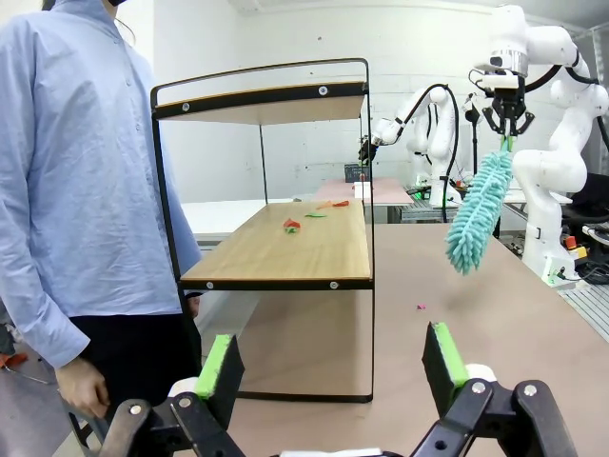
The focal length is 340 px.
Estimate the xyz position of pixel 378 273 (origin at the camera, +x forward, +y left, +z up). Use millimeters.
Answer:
(727, -143, -59)

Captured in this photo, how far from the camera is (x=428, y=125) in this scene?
2.474 meters

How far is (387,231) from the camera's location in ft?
3.391

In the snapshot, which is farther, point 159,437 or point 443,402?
point 443,402

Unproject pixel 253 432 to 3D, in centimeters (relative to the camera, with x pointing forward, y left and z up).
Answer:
(33.2, 6.3, -20.2)

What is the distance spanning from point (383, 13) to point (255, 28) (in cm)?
136.9

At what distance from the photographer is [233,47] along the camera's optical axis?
2.879 metres

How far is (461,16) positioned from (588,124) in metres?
3.157

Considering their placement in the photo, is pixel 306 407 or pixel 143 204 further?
pixel 143 204

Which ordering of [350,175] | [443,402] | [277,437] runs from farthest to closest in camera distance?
[350,175] → [277,437] → [443,402]

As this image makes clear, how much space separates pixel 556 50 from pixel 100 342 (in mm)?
1012

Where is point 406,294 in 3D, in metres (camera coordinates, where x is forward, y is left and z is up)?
(0.623, -0.178, -0.091)

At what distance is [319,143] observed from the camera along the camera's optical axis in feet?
11.318

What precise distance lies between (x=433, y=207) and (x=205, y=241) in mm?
1436

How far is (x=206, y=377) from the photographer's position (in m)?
0.105

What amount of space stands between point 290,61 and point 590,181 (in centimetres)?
301.3

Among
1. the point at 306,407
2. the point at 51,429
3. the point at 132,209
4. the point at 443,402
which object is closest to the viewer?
the point at 443,402

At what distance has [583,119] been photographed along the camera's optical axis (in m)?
0.713

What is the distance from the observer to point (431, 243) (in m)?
0.904

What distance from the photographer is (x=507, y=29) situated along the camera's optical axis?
0.528 m

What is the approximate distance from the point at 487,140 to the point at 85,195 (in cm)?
363.2

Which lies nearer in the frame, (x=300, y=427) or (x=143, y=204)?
(x=300, y=427)

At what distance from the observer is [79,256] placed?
15.90 inches
